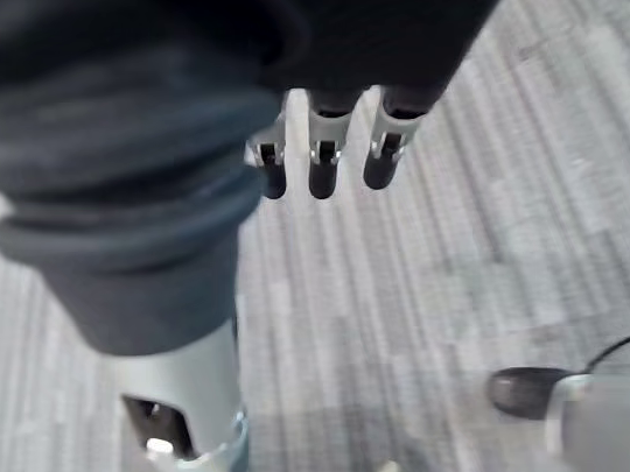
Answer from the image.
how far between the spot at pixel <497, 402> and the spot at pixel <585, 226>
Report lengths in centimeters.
28.9
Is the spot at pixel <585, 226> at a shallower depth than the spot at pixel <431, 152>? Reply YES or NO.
YES.
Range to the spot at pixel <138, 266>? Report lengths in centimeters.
5.0
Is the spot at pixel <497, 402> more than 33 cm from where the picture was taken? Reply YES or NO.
YES.
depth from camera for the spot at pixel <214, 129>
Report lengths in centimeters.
4.5
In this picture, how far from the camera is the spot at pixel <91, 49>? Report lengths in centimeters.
3.7
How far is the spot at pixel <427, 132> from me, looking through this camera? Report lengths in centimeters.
67.2
